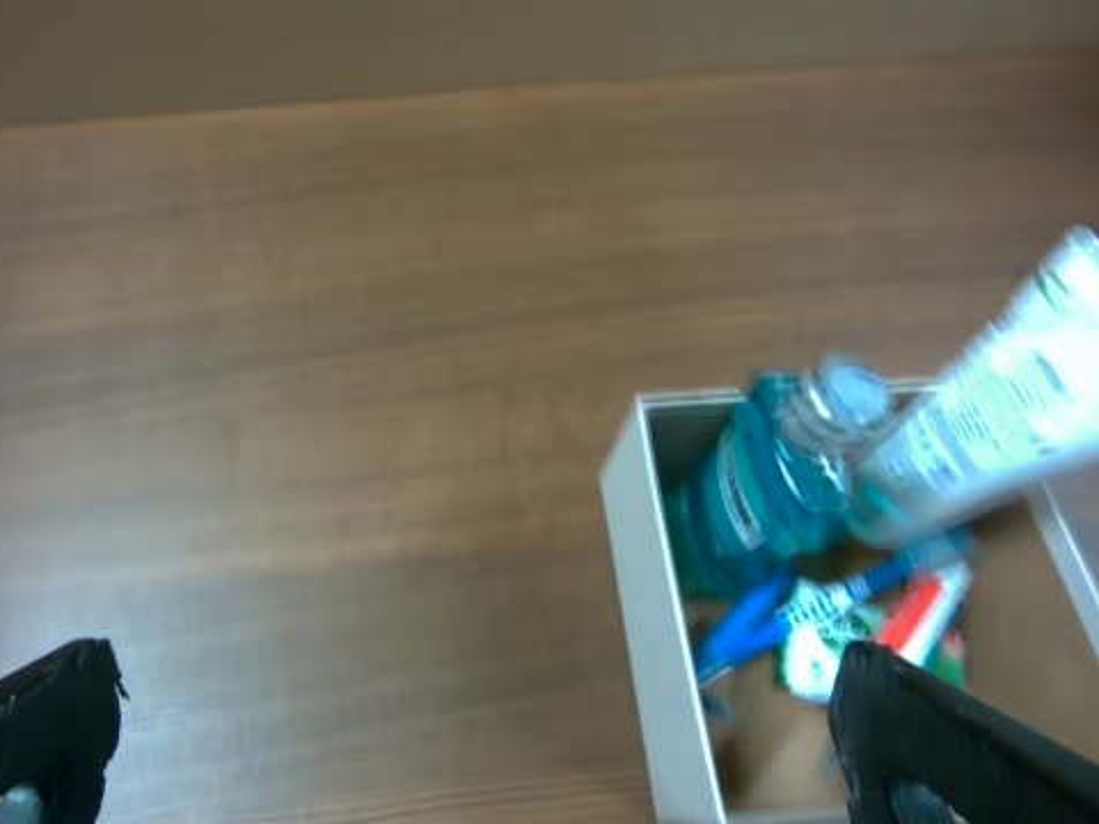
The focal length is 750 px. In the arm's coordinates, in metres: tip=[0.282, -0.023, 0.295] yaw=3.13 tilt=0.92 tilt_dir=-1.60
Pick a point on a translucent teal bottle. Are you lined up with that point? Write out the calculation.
Translucent teal bottle: at (756, 506)
Where the gripper would land if it went straight down: (463, 758)
Offset right in the picture ≈ 0.130 m
Offset up in the picture ≈ 0.101 m
Picture right, in the arm's axes = (cos(yaw), sin(yaw)) = (cos(3.13), sin(3.13)) = (-1.000, 0.012)
Picture up, in the arm's axes = (-sin(yaw), cos(yaw)) = (-0.012, -1.000)
Move = offset right × picture right + offset up × picture up = 0.130 × (-1.000, 0.012) + 0.101 × (-0.012, -1.000) = (-0.131, -0.099) m
Goal = tip + move = (0.282, -0.023) + (-0.131, -0.099) = (0.151, -0.122) m
Distance to move = √((-0.131)² + (-0.099)²) = 0.164 m
Lined up (within 0.02 m)? 0.164 ≥ 0.02, so no
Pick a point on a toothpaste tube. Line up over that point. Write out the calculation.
Toothpaste tube: at (1077, 385)
Where the gripper would land if it went straight down: (463, 758)
Offset right in the picture ≈ 0.227 m
Offset up in the picture ≈ 0.121 m
Picture right, in the arm's axes = (cos(yaw), sin(yaw)) = (cos(3.13), sin(3.13)) = (-1.000, 0.012)
Picture up, in the arm's axes = (-sin(yaw), cos(yaw)) = (-0.012, -1.000)
Move = offset right × picture right + offset up × picture up = 0.227 × (-1.000, 0.012) + 0.121 × (-0.012, -1.000) = (-0.228, -0.118) m
Goal = tip + move = (0.282, -0.023) + (-0.228, -0.118) = (0.054, -0.141) m
Distance to move = √((-0.228)² + (-0.118)²) = 0.257 m
Lined up already (within 0.02 m)? 0.257 ≥ 0.02, so no
